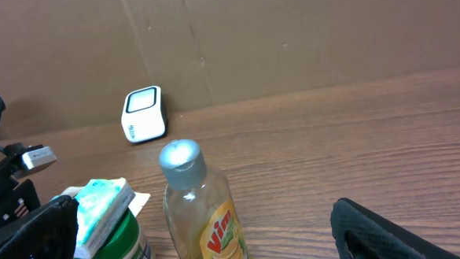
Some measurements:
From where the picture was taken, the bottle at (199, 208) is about 18.5 centimetres away.
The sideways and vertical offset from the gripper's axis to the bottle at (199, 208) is 0.8 centimetres to the left and 6.6 centimetres down.
